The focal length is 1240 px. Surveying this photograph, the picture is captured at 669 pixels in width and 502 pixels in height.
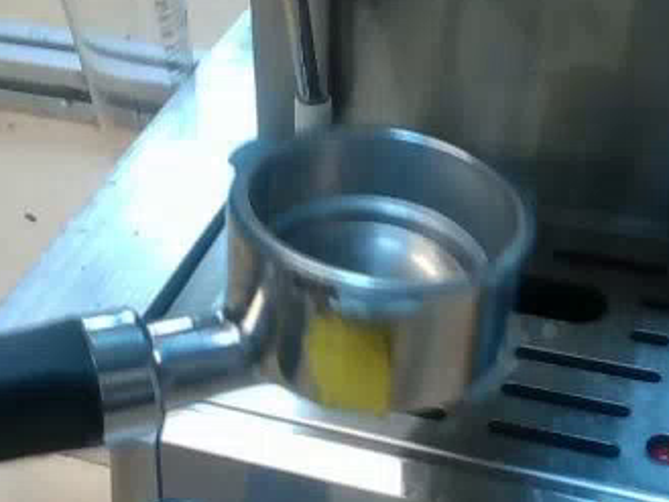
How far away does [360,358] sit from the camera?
0.745 feet

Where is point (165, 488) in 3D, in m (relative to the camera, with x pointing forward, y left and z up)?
(0.364, 0.050, -0.071)

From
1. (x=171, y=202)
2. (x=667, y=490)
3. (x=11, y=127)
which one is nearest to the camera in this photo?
(x=667, y=490)

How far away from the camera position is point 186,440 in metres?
0.354

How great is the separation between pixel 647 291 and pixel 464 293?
17.8 cm

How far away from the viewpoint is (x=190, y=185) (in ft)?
1.492

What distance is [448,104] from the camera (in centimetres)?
40.6

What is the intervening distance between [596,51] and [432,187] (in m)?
0.132

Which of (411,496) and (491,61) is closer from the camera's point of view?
(411,496)

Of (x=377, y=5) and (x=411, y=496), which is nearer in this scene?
(x=411, y=496)

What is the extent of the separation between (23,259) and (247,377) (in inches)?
11.32

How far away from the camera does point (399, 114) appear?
415mm

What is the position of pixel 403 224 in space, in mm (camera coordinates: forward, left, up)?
(271, -15, 6)

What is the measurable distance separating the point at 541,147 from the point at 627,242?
4.1 cm

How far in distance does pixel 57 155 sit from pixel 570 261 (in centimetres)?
26.5

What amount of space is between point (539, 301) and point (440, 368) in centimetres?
16.7

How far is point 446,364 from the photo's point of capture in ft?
0.762

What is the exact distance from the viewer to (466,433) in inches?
13.53

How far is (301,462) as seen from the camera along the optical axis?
344 mm

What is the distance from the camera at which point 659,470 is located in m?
0.329

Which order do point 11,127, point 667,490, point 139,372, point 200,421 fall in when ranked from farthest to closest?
point 11,127 > point 200,421 > point 667,490 > point 139,372

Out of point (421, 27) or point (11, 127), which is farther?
point (11, 127)

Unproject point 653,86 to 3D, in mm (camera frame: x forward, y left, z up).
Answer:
(378, -95, 49)
